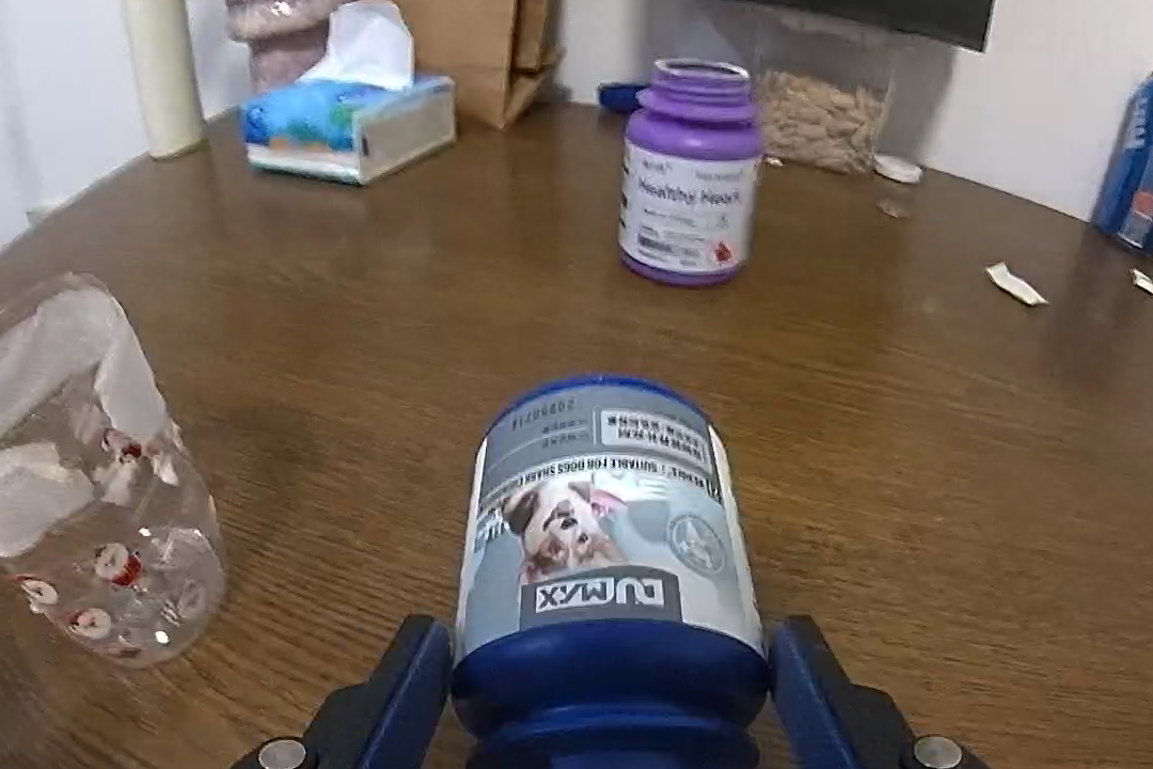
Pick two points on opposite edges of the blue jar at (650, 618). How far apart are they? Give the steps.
Real size ≈ 5.5 cm
Endpoints: (456, 618), (761, 618)
Size in the image = 761 − 456 = 305 px
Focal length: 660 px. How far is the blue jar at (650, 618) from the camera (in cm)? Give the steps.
Depth = focal length × real size / size in the image = 660 × 5.5 / 305 = 11.9 cm
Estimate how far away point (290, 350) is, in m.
0.254
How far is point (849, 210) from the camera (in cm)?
38.2
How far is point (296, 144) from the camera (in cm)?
37.8
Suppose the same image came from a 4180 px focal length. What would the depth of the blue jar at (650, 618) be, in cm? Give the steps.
Depth = focal length × real size / size in the image = 4180 × 5.5 / 305 = 75.4 cm
